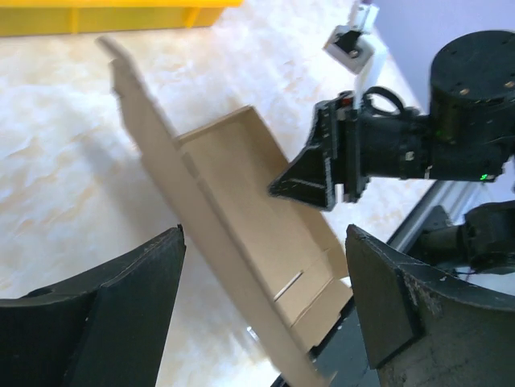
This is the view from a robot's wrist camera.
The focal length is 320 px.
To reach the yellow tray located at (x=22, y=16), the box located at (x=272, y=250) would have to move horizontally in the image, toward the left.
The way the yellow tray located at (x=22, y=16) must go, vertically in the frame, to land at the box located at (x=272, y=250) is down.
